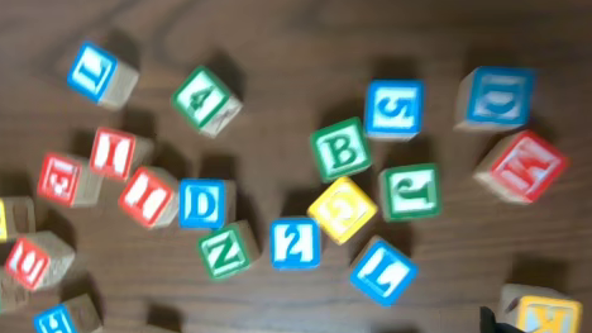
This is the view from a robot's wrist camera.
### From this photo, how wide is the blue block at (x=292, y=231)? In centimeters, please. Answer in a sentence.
The span of the blue block at (x=292, y=231) from edge to edge is 3.1 centimeters.

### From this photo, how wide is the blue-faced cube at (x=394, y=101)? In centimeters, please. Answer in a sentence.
The span of the blue-faced cube at (x=394, y=101) from edge to edge is 3.1 centimeters.

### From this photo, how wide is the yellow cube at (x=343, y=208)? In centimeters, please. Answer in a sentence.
The span of the yellow cube at (x=343, y=208) from edge to edge is 3.2 centimeters.

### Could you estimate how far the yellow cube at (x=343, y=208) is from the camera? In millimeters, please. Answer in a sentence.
The yellow cube at (x=343, y=208) appears at a camera distance of 247 millimeters.

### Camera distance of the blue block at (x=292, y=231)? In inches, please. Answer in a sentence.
In camera coordinates, the blue block at (x=292, y=231) has a depth of 10.0 inches.

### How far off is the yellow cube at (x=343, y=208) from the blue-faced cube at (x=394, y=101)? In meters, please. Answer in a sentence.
Measured in 3D, the distance from the blue-faced cube at (x=394, y=101) to the yellow cube at (x=343, y=208) is 0.068 meters.

